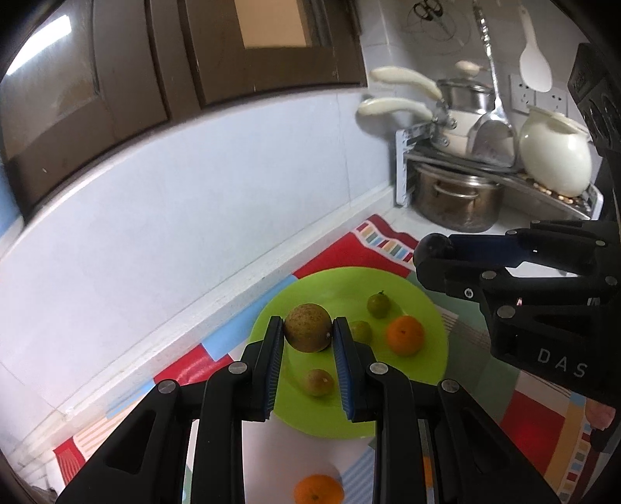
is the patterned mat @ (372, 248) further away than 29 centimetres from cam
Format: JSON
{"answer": true}
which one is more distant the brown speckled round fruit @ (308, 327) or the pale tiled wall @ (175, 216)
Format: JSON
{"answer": "pale tiled wall"}
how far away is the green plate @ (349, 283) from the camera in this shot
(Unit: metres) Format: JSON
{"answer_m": 0.308}
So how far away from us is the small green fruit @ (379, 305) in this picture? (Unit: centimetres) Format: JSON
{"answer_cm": 25.9}
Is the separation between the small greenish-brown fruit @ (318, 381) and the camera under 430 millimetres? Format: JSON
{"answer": true}
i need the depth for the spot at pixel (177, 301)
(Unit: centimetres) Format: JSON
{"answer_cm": 24.5}
